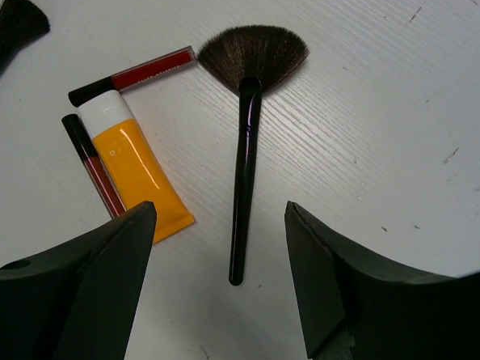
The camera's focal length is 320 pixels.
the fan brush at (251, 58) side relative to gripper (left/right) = Right.
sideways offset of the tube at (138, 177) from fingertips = 63 millimetres to the left.
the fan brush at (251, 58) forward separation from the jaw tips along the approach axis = 124 millimetres.
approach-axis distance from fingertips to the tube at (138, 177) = 62 millimetres.
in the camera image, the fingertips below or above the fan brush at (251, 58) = Below.
